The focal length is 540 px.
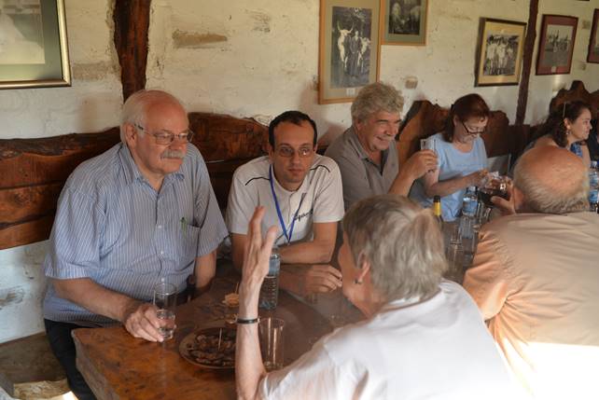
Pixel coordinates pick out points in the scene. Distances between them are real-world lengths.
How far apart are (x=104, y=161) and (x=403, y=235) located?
1.39m

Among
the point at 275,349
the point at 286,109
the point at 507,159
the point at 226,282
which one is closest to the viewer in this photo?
the point at 275,349

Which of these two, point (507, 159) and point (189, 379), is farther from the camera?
point (507, 159)

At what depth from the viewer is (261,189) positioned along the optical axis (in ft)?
8.23

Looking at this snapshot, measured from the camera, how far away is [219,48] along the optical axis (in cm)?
286

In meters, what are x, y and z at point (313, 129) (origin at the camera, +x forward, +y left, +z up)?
(2.50, -0.06, 0.33)

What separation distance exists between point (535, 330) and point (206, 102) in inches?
76.6

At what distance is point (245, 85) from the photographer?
3023mm

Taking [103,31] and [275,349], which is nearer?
[275,349]

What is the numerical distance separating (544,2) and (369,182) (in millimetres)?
3269

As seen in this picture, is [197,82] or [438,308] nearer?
[438,308]

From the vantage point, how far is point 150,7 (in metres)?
2.54

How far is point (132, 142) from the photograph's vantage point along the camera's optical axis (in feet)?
7.18

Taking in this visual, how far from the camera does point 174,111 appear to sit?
7.14 ft

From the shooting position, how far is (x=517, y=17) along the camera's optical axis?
4.79 metres

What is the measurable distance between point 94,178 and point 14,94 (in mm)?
533

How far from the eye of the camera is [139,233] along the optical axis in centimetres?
221

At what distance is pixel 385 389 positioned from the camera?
44.9 inches

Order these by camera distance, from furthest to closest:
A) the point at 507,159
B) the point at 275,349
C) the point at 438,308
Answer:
1. the point at 507,159
2. the point at 275,349
3. the point at 438,308

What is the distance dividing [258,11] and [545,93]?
12.0ft

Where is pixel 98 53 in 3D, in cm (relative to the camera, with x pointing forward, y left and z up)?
(243, 91, 66)

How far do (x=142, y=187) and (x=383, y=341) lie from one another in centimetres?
138

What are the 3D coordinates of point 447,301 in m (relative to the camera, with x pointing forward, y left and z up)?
(1.33, -0.37, -0.25)
